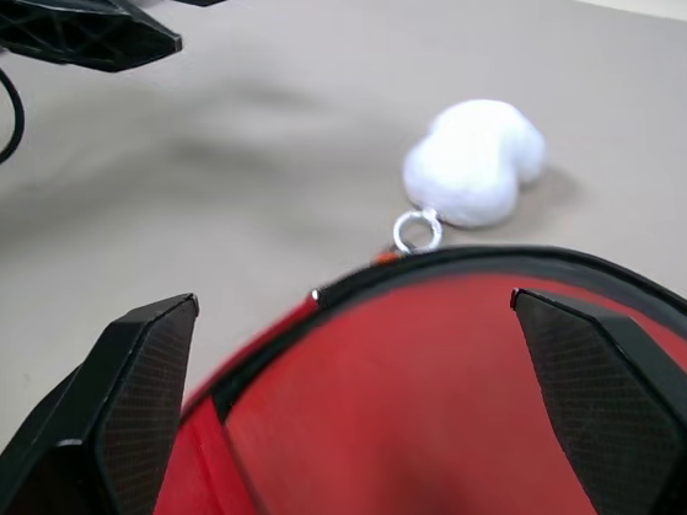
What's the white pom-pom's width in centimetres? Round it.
6cm
